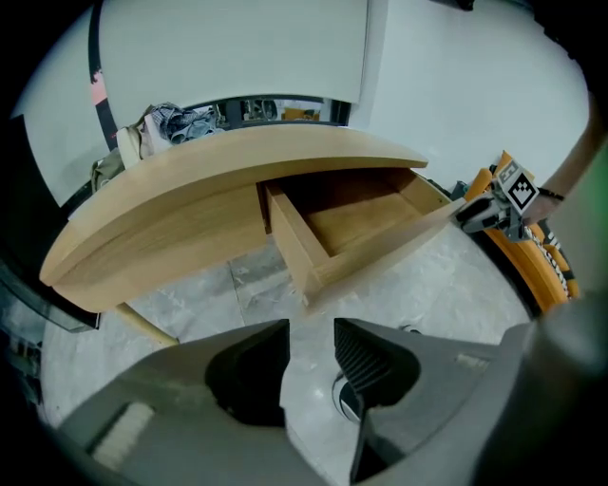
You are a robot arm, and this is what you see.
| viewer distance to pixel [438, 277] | 0.545 meters |
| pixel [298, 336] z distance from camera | 0.404 meters |
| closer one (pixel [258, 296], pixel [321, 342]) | pixel [321, 342] |
